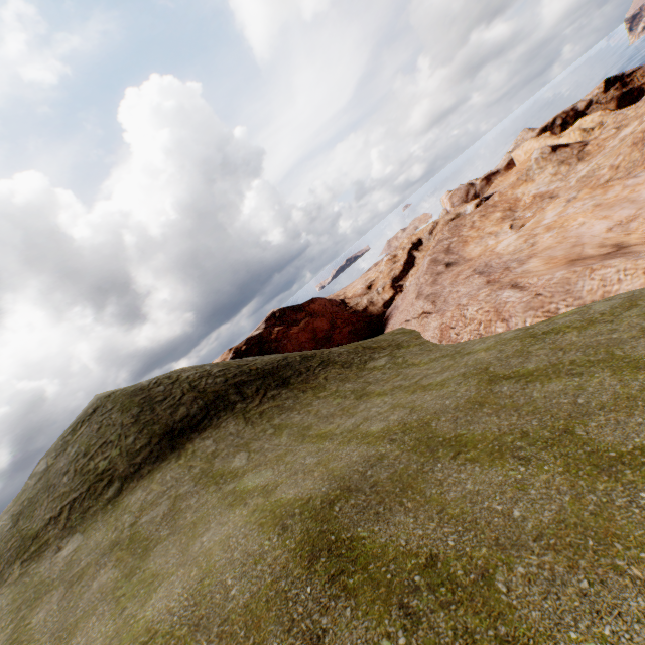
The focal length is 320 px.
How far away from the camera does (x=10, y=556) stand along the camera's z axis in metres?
13.0

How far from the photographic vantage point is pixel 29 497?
15.7 metres

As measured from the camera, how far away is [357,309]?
4316 cm

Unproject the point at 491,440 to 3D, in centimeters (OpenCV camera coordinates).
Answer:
(335, 235, 641)

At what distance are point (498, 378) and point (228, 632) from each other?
8013 mm

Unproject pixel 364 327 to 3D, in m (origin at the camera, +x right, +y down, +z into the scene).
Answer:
(5.03, 0.54, 38.75)

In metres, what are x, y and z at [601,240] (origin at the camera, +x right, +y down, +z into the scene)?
(12.82, -3.78, 14.84)

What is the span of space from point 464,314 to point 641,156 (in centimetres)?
1564

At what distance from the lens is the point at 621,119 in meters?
36.2

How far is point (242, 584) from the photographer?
5148 mm

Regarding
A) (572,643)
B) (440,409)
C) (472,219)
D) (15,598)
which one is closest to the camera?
(572,643)

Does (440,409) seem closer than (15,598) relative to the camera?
Yes

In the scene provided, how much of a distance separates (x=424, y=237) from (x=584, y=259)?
143 ft

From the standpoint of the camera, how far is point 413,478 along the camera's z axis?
6.28 metres

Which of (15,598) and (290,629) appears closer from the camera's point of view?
(290,629)

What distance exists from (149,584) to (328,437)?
5.75 m

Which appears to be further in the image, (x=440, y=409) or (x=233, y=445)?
(x=233, y=445)

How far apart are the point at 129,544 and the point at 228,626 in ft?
26.7

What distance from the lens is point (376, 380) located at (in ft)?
50.3

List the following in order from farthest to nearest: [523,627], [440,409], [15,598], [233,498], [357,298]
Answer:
[357,298], [15,598], [233,498], [440,409], [523,627]

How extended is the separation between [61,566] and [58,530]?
98.4 inches

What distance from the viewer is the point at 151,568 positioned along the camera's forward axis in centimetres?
829

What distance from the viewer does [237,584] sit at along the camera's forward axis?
5.21 meters
